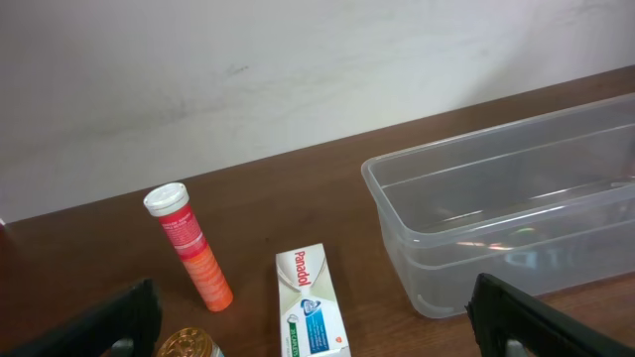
If the gripper moves 21 cm in the direction it points, is it still short of the white Panadol box at column 312, row 325, or not? Answer yes or no.

no

For the gripper to line up with the white Panadol box at column 312, row 325, what vertical move in the gripper's frame is needed? Give it in centimeters.

down 14.5 cm

How far do I need to slide sideways to line up with the white cap at column 166, row 198? Give it in centimeters.

left 11.9 cm

What's the sideways correction so the jaws line up with the white Panadol box at column 312, row 325? Give it in centimeters.

left 0.4 cm

Which way should the end effector shift to line up with the small gold-capped jar at column 189, row 343, left or right?

left

